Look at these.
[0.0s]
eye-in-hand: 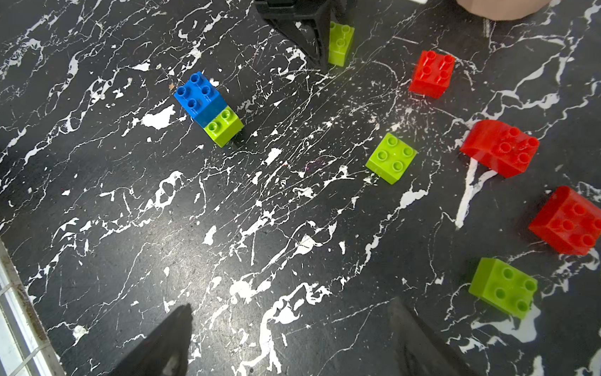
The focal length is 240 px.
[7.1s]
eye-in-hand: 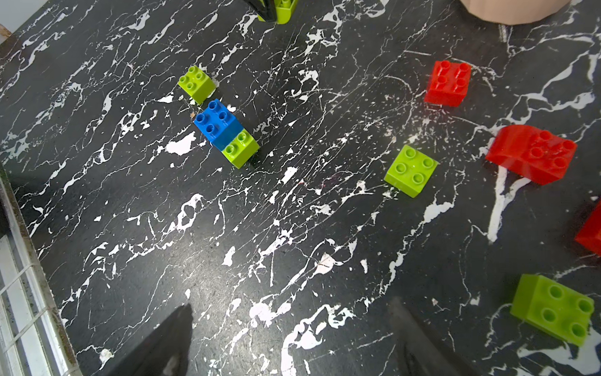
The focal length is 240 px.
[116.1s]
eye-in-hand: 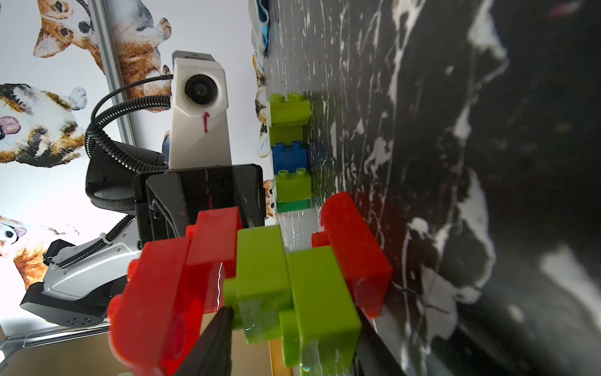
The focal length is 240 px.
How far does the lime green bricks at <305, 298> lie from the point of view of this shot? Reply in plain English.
Roughly 7.7cm from the viewpoint.

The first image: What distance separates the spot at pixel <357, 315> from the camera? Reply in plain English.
The camera is 21.6cm from the spot at pixel <357, 315>.

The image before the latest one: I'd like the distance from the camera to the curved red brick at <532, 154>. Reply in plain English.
Around 20.0cm.

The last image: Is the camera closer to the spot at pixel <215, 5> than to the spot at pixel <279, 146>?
nope

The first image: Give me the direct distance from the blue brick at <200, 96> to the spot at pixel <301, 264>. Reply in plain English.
approx 17.0cm

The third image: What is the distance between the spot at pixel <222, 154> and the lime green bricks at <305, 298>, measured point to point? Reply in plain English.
Estimated: 13.9cm.

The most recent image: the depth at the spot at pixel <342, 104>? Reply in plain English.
It's about 11.3cm away.

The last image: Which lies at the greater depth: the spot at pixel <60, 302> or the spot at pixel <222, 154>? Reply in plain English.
Looks like the spot at pixel <60, 302>.

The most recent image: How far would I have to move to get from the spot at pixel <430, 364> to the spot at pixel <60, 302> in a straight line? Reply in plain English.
Approximately 46.6cm.

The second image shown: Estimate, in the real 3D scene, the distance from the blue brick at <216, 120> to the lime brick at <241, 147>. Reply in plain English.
~3.1cm

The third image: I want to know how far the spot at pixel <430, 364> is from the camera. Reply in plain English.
Its depth is about 7.2cm.

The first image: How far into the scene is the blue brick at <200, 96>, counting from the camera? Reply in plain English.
Estimated at 20.6cm.

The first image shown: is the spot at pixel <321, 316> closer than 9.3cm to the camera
nope

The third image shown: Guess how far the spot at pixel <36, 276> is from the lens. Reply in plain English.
78.2cm.

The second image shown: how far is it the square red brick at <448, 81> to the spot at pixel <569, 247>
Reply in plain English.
Close to 16.0cm.

